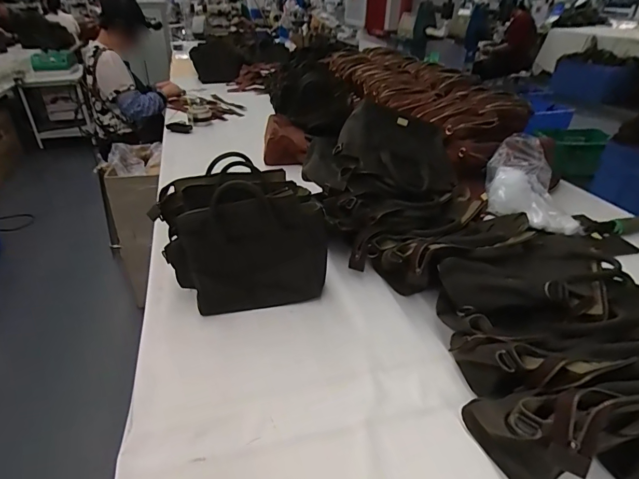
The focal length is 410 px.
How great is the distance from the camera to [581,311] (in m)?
0.585

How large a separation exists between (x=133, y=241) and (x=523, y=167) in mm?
1497

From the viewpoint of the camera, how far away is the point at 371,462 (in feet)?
1.720

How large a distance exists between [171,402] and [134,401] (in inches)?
2.21

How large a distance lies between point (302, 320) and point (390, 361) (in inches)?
6.66

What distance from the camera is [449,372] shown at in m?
0.653

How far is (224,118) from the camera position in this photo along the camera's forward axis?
1.923m

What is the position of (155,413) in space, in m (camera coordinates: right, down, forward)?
(-0.239, 0.253, 0.578)

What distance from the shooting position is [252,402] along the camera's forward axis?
1.947 feet

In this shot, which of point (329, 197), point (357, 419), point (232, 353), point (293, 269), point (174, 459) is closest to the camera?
point (174, 459)

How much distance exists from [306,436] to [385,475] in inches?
4.42

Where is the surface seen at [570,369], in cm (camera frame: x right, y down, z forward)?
(27.8, 14.5, 46.9)

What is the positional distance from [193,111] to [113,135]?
0.510 meters

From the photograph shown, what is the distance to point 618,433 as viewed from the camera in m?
0.430

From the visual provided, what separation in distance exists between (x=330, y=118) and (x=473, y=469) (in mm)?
1297

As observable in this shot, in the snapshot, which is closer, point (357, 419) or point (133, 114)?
point (357, 419)

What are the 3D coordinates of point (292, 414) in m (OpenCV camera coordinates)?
(-0.040, 0.251, 0.579)

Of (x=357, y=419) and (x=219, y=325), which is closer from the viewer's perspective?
(x=357, y=419)

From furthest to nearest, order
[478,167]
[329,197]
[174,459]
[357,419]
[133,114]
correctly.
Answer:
1. [133,114]
2. [478,167]
3. [329,197]
4. [357,419]
5. [174,459]

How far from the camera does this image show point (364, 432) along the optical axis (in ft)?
1.842

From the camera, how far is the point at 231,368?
649mm

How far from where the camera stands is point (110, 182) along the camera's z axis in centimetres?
160.9

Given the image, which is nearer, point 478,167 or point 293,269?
point 293,269
